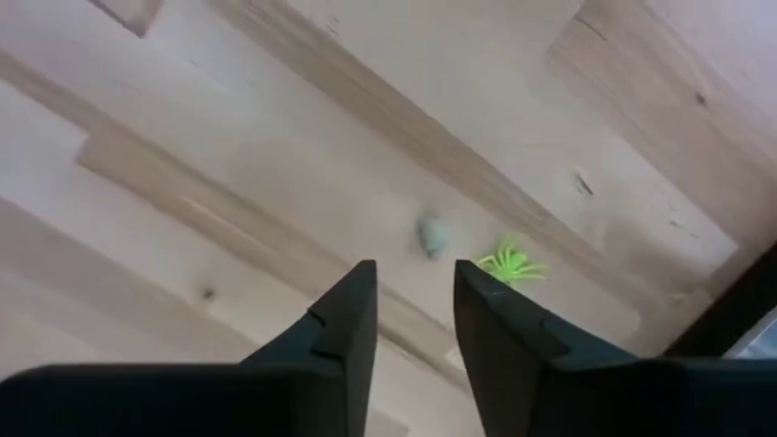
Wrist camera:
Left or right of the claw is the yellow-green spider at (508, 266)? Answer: right
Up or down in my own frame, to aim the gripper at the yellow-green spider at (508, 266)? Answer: down
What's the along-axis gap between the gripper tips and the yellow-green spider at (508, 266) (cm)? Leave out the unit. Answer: 6.6
